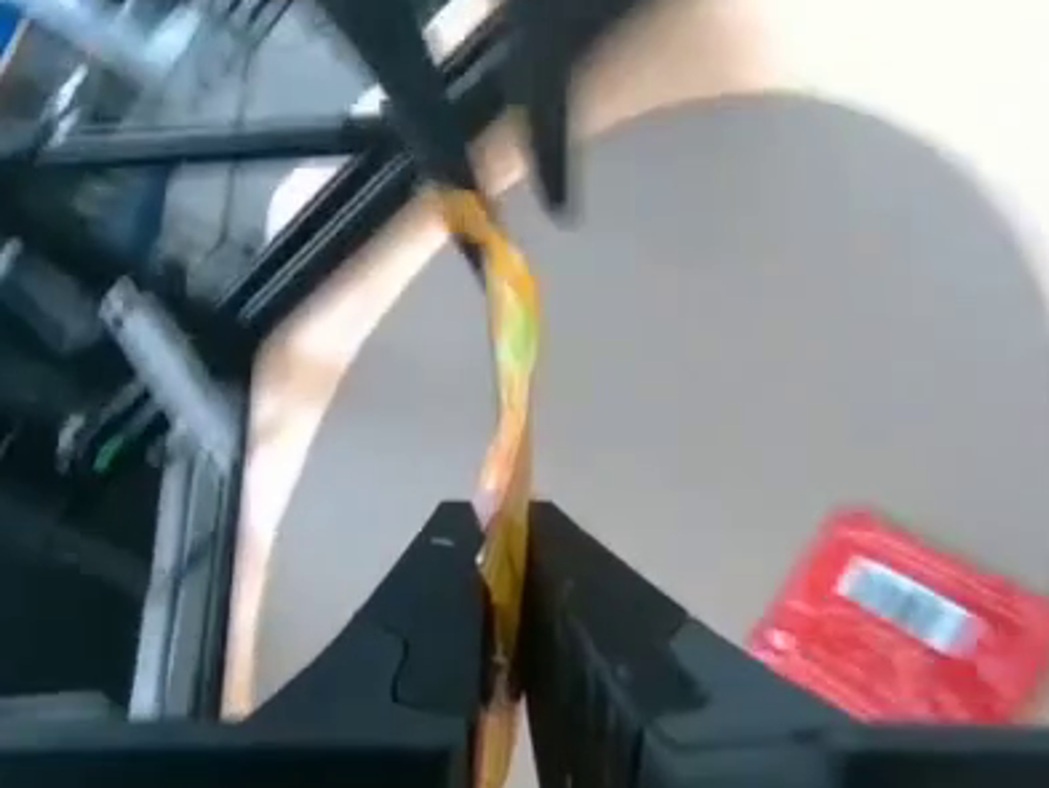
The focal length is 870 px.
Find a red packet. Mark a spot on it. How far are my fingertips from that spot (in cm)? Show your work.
Where the fingertips would meet: at (504, 561), depth ≈ 10.9 cm
Red packet: at (916, 639), depth ≈ 22.4 cm
Ahead = object depth - fingertip depth = 22.4 - 10.9 = 11.5 cm
Right of the fingertips ≈ 11.8 cm
Down from the fingertips ≈ 4.0 cm
Total distance = sqrt(ahead^2 + right^2 + down^2) = sqrt(11.5^2 + 11.8^2 + 4.0^2) = 17.0 cm
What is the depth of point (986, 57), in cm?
29.0
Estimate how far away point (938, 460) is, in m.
0.244
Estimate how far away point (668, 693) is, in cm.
6.3
